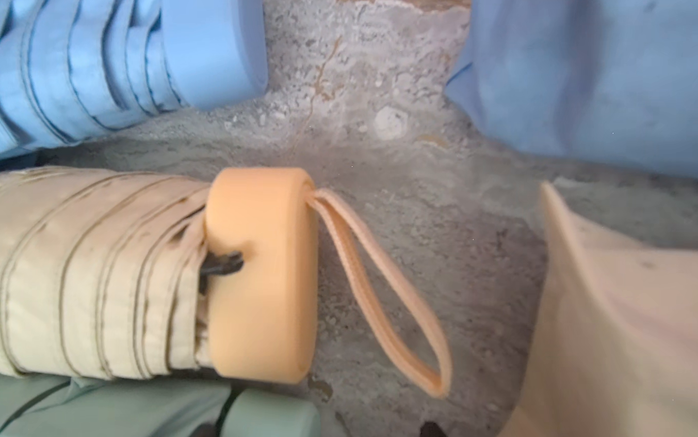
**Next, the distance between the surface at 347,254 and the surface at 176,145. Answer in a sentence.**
The actual distance between the surface at 347,254 and the surface at 176,145 is close to 8.5 cm.

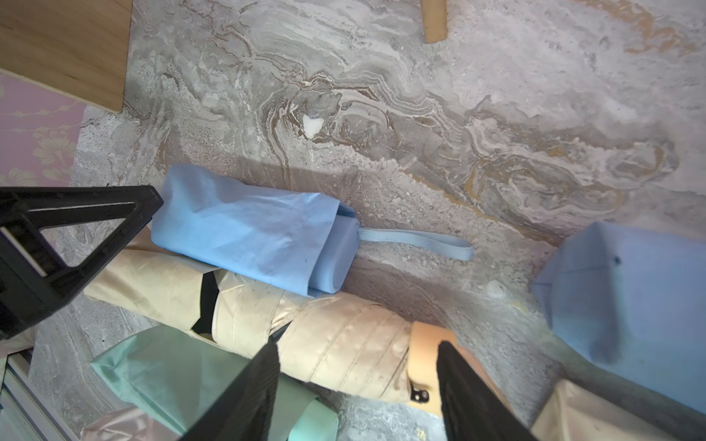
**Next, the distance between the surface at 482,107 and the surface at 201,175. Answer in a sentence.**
The actual distance between the surface at 482,107 and the surface at 201,175 is close to 21.1 cm.

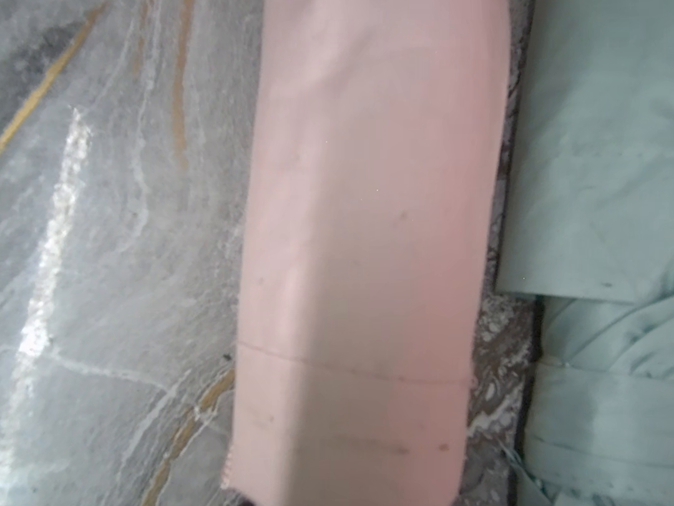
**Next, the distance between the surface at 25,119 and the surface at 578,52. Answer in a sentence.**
The actual distance between the surface at 25,119 and the surface at 578,52 is close to 14.0 cm.

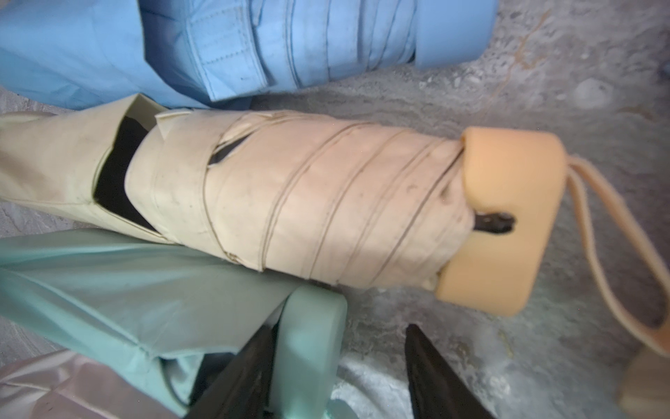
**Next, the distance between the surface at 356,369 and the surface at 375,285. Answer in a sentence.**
The actual distance between the surface at 356,369 and the surface at 375,285 is close to 5.9 cm.

